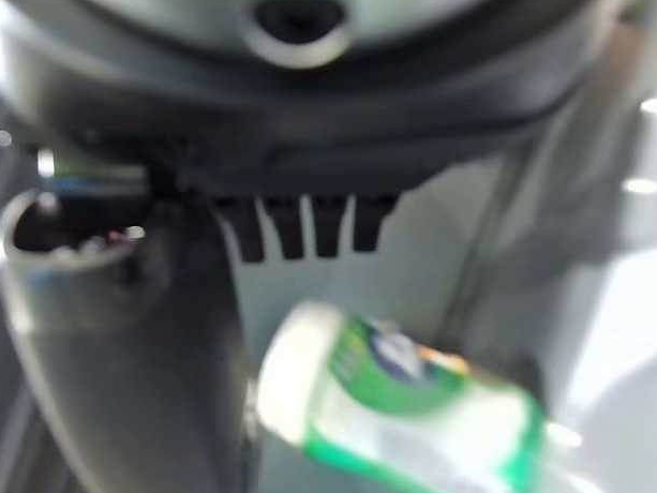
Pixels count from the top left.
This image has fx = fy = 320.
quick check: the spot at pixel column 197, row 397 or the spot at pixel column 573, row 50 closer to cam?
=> the spot at pixel column 573, row 50
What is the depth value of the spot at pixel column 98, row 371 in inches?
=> 2.5 inches
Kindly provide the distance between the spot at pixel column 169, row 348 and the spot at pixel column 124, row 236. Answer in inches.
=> 1.0 inches
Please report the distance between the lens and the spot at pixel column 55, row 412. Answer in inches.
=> 2.7 inches
